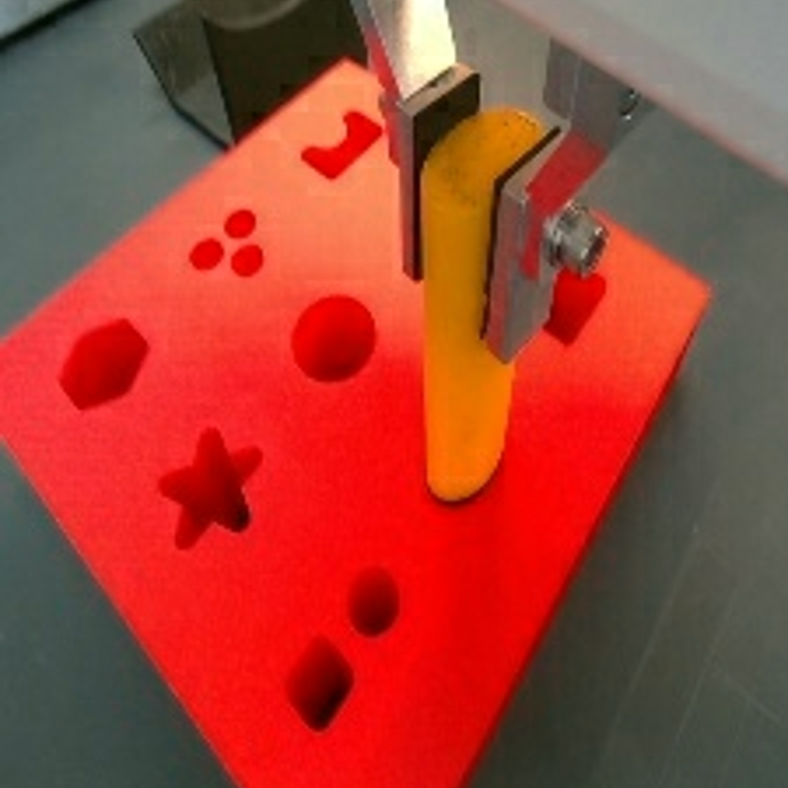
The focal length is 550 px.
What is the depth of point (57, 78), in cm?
40.7
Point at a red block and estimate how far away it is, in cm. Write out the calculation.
Pixel: (243, 488)
Edge pixels: (57, 295), (558, 597)
Size in pixels = sqrt((558 - 57)**2 + (597 - 295)**2) = 585 px
Physical size ~ 23.4 cm
Distance = focal length * physical size / size in pixels = 550 * 23.4 / 585 = 22.0 cm
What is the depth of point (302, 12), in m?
0.347
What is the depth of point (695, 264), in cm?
32.0
